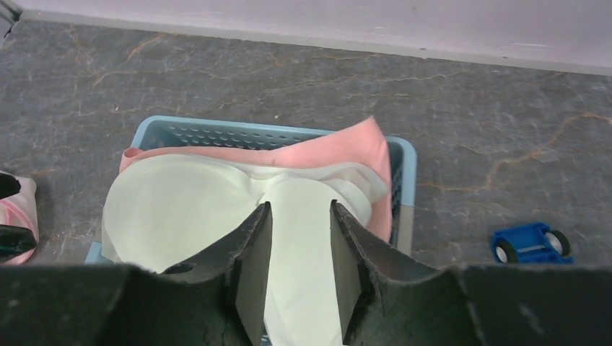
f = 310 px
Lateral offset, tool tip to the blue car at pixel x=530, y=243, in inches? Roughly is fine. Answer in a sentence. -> To line the gripper up with the blue car at pixel x=530, y=243, it needs to move 9 in to the right.
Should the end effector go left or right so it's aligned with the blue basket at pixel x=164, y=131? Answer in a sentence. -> With the gripper as reference, the blue basket at pixel x=164, y=131 sits to the left.
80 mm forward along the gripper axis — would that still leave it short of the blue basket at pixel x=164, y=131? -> Yes.
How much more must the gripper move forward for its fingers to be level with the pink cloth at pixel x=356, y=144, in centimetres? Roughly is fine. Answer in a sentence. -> Looking down the gripper's axis, the fingertips are behind the pink cloth at pixel x=356, y=144 by 11 cm.
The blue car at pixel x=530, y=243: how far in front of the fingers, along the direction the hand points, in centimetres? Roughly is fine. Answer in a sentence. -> Projected onto the approach axis, the distance from the fingertips to the blue car at pixel x=530, y=243 comes to 6 cm.
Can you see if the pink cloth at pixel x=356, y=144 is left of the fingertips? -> No.
